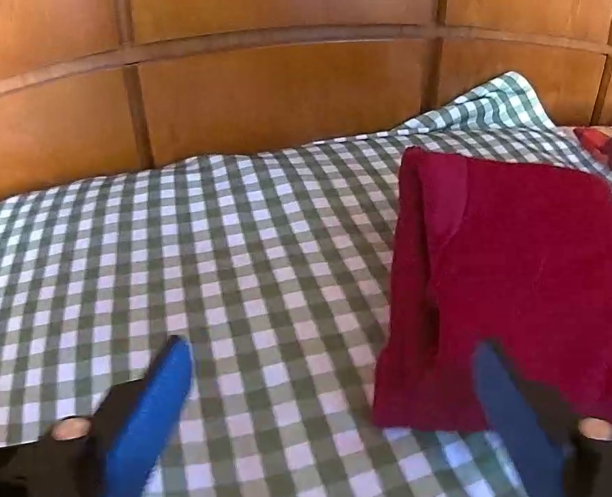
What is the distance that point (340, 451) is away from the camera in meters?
0.232

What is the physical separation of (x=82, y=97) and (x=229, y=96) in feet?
0.609

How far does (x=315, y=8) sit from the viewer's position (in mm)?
457

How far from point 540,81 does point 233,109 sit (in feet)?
1.591

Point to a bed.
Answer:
(231, 254)

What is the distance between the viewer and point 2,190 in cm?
47.5

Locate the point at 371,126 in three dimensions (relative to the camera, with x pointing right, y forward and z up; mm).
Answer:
(90, 576, 170)

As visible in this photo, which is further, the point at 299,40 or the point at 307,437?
the point at 299,40

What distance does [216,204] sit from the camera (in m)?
0.423

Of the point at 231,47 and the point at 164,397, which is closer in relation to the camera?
the point at 164,397

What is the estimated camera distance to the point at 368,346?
0.962 feet

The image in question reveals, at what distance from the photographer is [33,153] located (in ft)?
1.522

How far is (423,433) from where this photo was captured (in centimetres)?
23.9

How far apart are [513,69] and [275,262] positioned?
1.606 feet

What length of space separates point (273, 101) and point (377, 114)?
0.149 m

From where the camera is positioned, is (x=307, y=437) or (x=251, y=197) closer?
(x=307, y=437)

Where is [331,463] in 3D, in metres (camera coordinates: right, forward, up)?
(0.013, 0.226, -0.124)

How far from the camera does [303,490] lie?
213 mm
